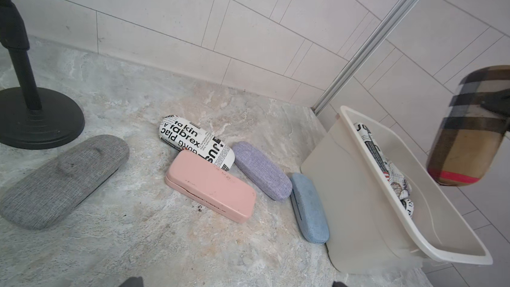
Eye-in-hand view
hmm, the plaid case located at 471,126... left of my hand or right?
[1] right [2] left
[1] right

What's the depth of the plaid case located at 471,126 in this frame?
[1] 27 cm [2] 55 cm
[1] 27 cm

